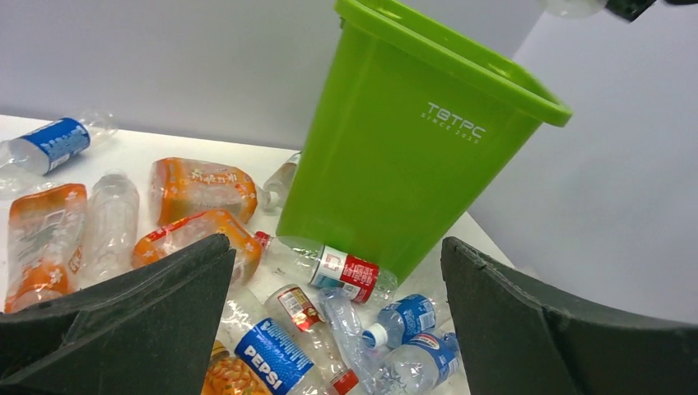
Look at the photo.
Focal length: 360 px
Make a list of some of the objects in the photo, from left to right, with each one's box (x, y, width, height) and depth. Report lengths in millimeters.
clear plastic bottle: [0, 112, 118, 63], 478 mm
clear bottle with orange label: [5, 184, 82, 129], 405 mm
clear plastic bottle: [78, 171, 61, 116], 402 mm
clear bottle with orange label: [132, 209, 130, 75], 464 mm
clear bottle with orange label: [150, 157, 129, 68], 509 mm
clear plastic bottle: [216, 286, 121, 109], 401 mm
clear plastic bottle: [256, 232, 141, 74], 525 mm
clear plastic bottle: [263, 152, 38, 55], 656 mm
clear plastic bottle: [264, 284, 94, 111], 449 mm
green plastic bin: [277, 0, 294, 282], 425 mm
clear plastic bottle: [318, 288, 65, 106], 494 mm
clear plastic bottle: [363, 286, 87, 63], 493 mm
clear plastic bottle: [374, 330, 87, 65], 389 mm

